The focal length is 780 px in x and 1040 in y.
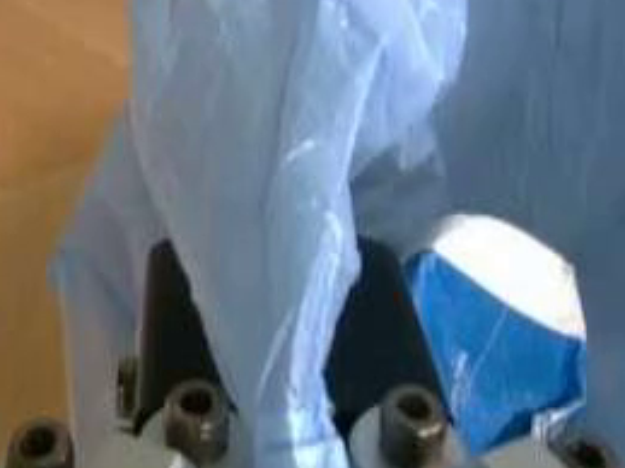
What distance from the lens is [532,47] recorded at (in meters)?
0.20

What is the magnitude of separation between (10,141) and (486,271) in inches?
15.84

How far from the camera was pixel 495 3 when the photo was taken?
0.20 metres

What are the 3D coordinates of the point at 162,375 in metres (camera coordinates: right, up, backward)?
(-0.021, -0.015, -0.108)

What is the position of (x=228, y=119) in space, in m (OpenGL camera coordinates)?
(-0.012, 0.012, -0.106)

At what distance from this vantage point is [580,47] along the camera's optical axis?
0.667ft

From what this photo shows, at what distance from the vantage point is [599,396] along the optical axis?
227 mm

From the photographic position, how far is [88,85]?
549 millimetres

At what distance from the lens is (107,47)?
56.6 cm

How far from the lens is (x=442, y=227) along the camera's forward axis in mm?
209

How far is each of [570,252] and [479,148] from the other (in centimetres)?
3.3

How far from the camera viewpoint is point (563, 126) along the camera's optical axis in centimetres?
21.1

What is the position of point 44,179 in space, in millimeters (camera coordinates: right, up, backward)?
(-182, 28, -514)

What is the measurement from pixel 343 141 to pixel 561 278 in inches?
5.09

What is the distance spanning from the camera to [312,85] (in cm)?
10.4

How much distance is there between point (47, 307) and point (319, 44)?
0.41m
